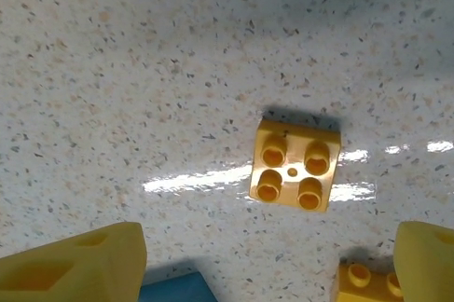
The gap between the jaw tips and the yellow square lego near (366, 296) is about 83 mm.
The hand-frame displacement from the fingertips to the blue lego near (182, 300) is 38 mm to the left, 81 mm down and 40 mm forward.
